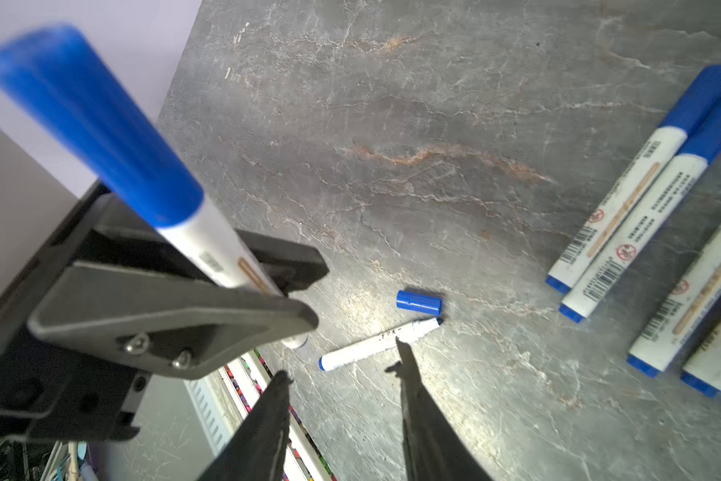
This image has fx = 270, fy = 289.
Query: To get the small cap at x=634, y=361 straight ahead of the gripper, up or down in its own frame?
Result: Go down.
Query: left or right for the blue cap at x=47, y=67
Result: Hmm, left.
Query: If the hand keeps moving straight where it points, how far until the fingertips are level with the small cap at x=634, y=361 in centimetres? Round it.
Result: Around 4cm forward.
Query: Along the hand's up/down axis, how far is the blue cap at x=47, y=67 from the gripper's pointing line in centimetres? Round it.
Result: Go 9cm up.
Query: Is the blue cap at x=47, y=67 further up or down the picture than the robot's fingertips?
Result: In the picture, the blue cap at x=47, y=67 appears further up.
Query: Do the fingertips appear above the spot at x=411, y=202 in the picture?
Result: No.
